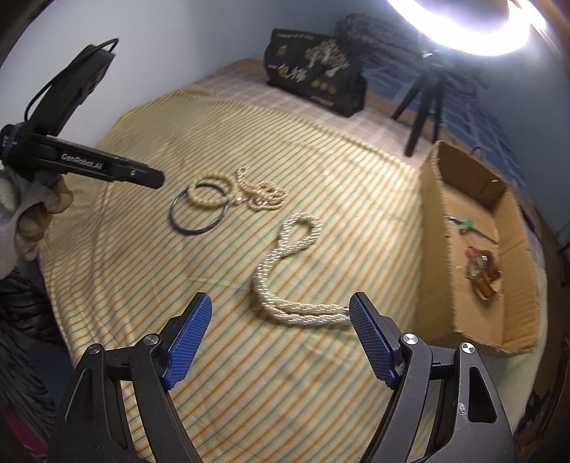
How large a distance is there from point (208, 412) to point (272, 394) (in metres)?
0.06

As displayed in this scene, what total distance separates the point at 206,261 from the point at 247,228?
53 millimetres

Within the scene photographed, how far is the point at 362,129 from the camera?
329 millimetres

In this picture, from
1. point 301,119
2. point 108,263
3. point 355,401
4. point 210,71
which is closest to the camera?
point 355,401

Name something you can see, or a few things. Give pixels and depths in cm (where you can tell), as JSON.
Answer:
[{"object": "bangle", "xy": [177, 222]}, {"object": "ring light", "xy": [460, 28]}, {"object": "cloth", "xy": [320, 160], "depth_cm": 27.7}, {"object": "open cardboard box", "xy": [431, 249], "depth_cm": 17.7}, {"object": "pearl rope", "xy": [281, 249]}]

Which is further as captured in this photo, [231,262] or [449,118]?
[449,118]

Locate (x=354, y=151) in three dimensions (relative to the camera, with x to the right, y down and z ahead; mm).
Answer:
(107, -123, 288)

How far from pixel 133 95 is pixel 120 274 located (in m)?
0.43

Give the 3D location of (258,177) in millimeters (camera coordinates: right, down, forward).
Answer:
(-27, -71, 259)

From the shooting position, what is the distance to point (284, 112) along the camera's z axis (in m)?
0.34

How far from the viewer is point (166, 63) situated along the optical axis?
1.167ft

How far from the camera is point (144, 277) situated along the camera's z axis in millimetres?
194

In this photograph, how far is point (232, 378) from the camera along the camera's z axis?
15.0 cm

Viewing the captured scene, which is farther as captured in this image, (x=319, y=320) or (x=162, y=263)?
(x=162, y=263)

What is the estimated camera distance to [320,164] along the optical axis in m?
0.27

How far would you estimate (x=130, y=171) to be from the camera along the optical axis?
0.492 feet

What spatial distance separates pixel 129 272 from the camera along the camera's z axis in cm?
19.5

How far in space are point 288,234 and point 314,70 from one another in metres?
0.34
